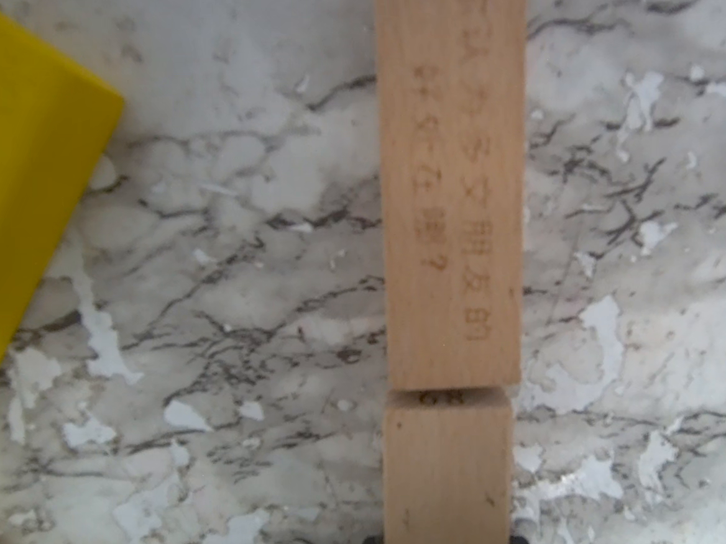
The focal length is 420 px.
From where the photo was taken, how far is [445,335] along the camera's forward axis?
2.80 inches

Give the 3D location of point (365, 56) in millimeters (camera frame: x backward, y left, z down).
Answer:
(-84, -1, -37)

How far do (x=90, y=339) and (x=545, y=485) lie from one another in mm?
103

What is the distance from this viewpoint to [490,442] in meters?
0.071

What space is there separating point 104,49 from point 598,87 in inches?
3.61

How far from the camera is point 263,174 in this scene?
0.088 m

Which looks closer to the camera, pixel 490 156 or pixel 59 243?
pixel 490 156

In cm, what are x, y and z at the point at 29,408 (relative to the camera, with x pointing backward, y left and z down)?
(-9.8, 6.8, 2.7)

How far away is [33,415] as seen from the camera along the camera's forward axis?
9.8 centimetres

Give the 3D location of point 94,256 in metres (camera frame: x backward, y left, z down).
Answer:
(-0.093, 0.051, -0.002)

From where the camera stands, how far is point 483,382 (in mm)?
71

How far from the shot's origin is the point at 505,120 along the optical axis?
0.222ft

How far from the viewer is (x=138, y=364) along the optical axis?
0.094 m

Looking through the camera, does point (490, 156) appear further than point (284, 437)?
No

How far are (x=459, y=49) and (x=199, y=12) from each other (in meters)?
0.048

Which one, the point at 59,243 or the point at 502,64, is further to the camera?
the point at 59,243

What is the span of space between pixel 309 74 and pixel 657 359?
0.301 ft

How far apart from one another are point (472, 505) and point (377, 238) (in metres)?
0.052

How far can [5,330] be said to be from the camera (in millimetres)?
91

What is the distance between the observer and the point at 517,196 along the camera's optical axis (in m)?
0.068

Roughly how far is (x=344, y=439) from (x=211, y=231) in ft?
0.162
